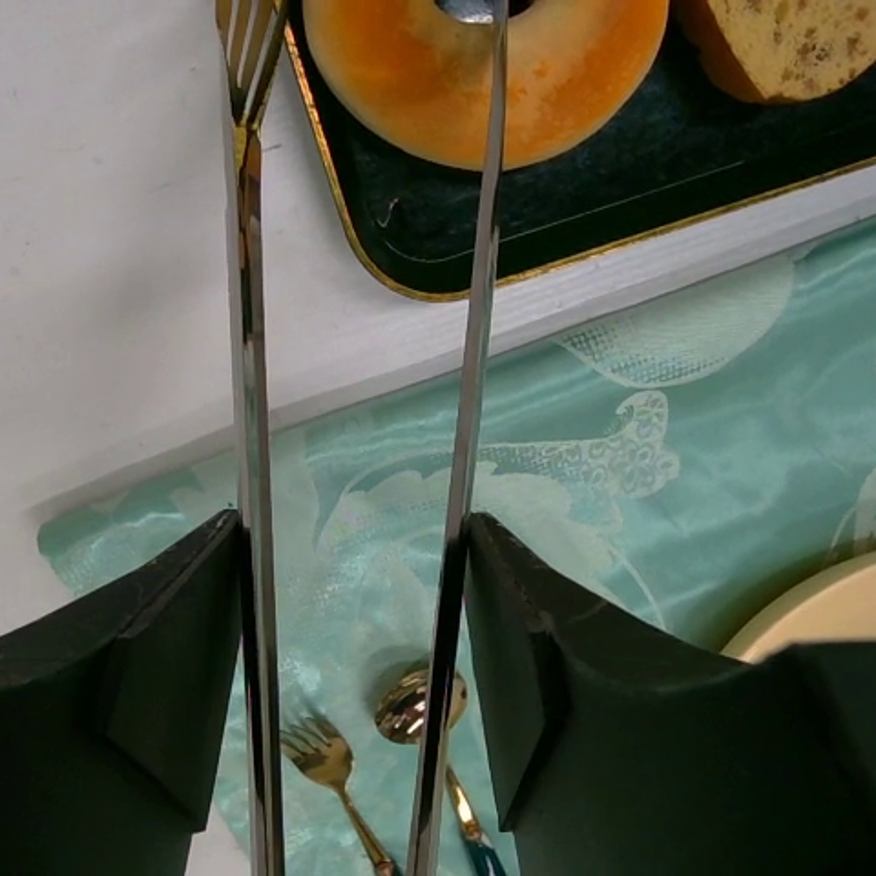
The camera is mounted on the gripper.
What side-to-side motion aligns the claw with the bread at (769, 50)? Round it.
Right 12 cm
Along the approach direction, how far is the tray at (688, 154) past the fingertips? Round it.
14 cm
Give the along-axis distance from the fingertip plane to the bread at (769, 50). Round it.
13 cm
For alignment with the tray, what lateral step should the arm take? Round it.
Right 11 cm
